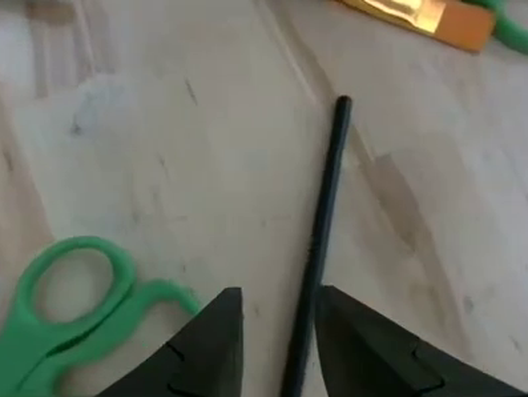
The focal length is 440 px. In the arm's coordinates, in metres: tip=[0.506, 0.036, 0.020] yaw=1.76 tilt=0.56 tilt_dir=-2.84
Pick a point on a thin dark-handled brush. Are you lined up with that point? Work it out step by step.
Thin dark-handled brush: pixel (318, 228)
Spot straight below the gripper: (284, 317)
Offset right in the image ≈ 0.010 m
Offset up in the image ≈ 0.027 m
Image right, in the arm's axes = (cos(yaw), sin(yaw)) = (cos(1.76), sin(1.76)) = (-0.188, 0.982)
Image up, in the arm's axes = (-sin(yaw), cos(yaw)) = (-0.982, -0.188)
Move = offset right × image right + offset up × image up = 0.010 × (-0.188, 0.982) + 0.027 × (-0.982, -0.188) = (-0.028, 0.005) m
Target = tip + move = (0.506, 0.036) + (-0.028, 0.005) = (0.478, 0.041) m
Distance to move = √((-0.028)² + 0.005²) = 0.028 m
Lined up (within 0.02 m)? 0.028 ≥ 0.02, so no
